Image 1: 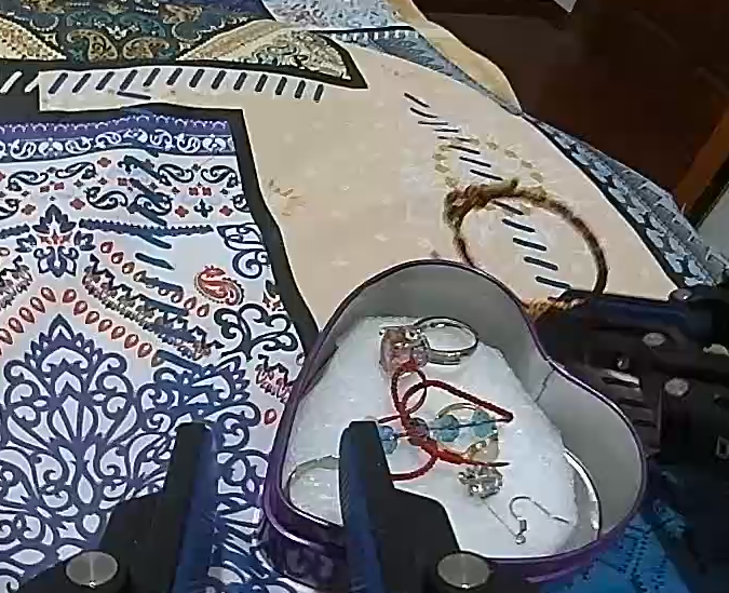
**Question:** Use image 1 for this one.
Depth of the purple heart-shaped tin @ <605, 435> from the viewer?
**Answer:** Around 6.9 inches

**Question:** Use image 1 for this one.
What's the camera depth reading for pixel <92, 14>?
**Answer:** Around 10.8 inches

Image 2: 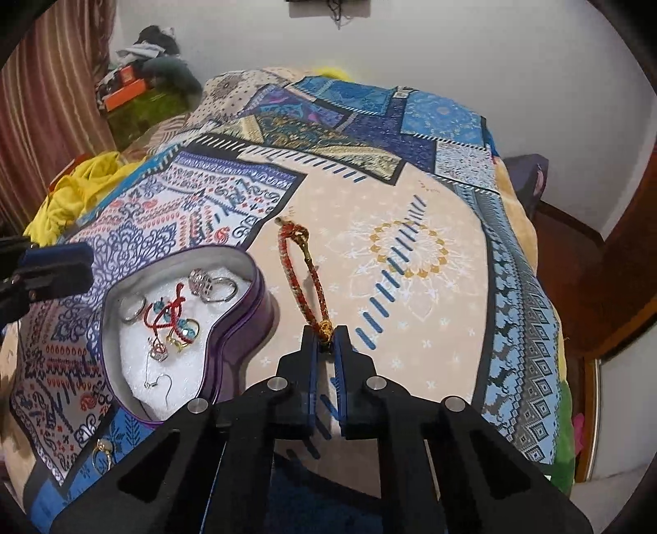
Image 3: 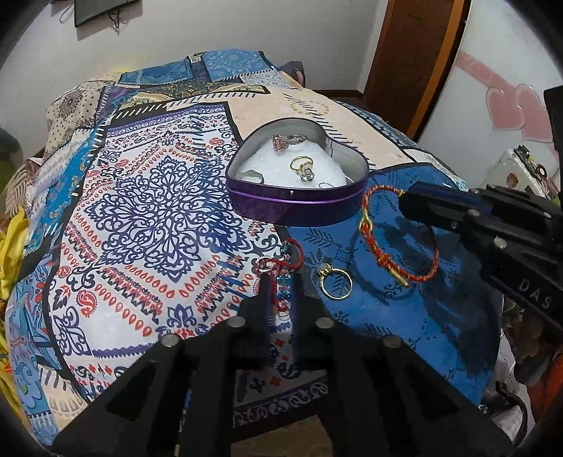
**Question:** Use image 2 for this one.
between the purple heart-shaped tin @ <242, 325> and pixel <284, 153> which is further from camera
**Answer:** Pixel <284, 153>

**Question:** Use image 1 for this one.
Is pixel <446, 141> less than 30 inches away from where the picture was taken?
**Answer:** Yes

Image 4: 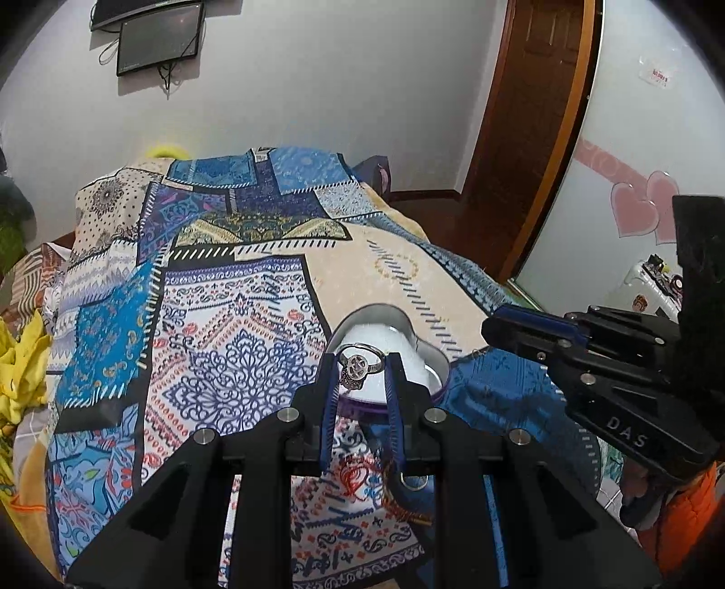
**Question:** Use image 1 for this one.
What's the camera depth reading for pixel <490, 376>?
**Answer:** Around 7.5 inches

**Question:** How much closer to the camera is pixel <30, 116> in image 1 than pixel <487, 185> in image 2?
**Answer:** 5.0 inches

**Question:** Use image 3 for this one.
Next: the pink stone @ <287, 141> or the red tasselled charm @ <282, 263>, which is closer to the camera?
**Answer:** The red tasselled charm

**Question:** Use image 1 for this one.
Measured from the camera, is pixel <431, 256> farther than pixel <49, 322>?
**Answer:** Yes

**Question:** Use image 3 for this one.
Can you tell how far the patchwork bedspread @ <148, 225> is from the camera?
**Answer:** Around 5.4 inches

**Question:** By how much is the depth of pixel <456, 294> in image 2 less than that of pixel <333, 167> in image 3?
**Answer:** 1.1 inches

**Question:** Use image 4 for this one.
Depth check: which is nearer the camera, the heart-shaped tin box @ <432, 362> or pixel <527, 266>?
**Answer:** The heart-shaped tin box @ <432, 362>

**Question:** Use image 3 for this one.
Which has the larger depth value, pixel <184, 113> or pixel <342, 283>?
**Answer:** Pixel <184, 113>

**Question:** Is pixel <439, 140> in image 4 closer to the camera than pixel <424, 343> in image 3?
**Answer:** No

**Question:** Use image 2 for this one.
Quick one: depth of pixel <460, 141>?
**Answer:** Around 16.8 inches

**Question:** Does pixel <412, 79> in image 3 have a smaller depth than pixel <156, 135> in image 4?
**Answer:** No

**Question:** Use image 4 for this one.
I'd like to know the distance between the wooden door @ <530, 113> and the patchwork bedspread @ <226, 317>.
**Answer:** Around 78.4 inches

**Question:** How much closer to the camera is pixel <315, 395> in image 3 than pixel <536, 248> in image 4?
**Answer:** 39.0 inches

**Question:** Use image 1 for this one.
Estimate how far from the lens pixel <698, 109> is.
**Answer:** Around 65.7 inches

